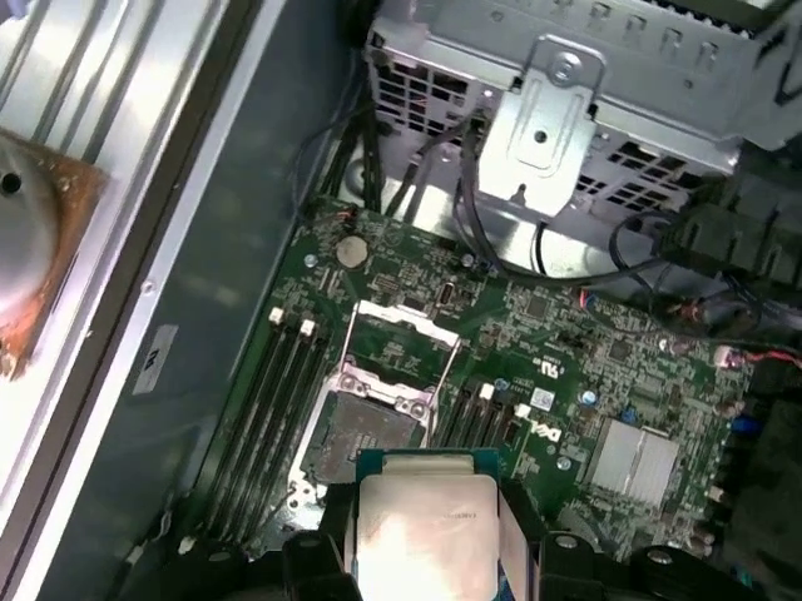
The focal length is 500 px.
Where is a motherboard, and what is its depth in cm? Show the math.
Pixel: (394, 341)
Edge pixels: (243, 357), (702, 524)
Size in the image = √((702 − 243)² + (524 − 357)²) = 488 px
True size ≈ 30.4 cm
Depth = focal length × true size / size in the image = 500 × 30.4 / 488 = 31.1 cm
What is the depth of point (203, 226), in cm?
18.6
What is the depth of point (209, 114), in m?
0.173
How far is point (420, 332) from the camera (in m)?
0.315
